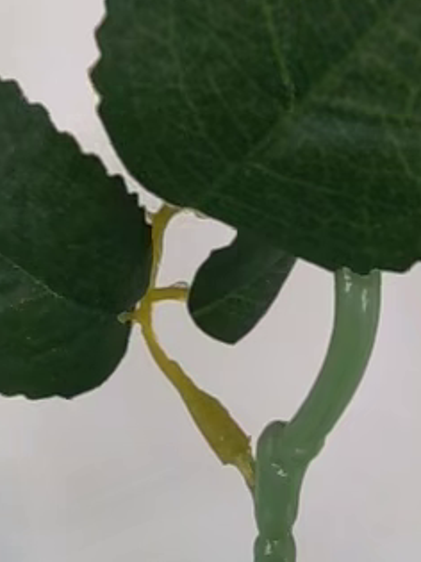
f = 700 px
Give me the range from the camera to the spot at pixel (345, 72).
6.6 centimetres
Distance of the spot at pixel (82, 93) relative to the spot at pixel (24, 49)?
2.4 centimetres
Work out how far the spot at pixel (72, 40) is from the camera's viewpoint.
23.4 centimetres
what's the real distance the spot at pixel (305, 61) to the spot at pixel (345, 72)
0.4 centimetres
Farther one, the spot at pixel (305, 61) or the spot at pixel (129, 391)?
the spot at pixel (129, 391)
Tell me the distance from the viewpoint to the spot at pixel (82, 93).
23.6 centimetres
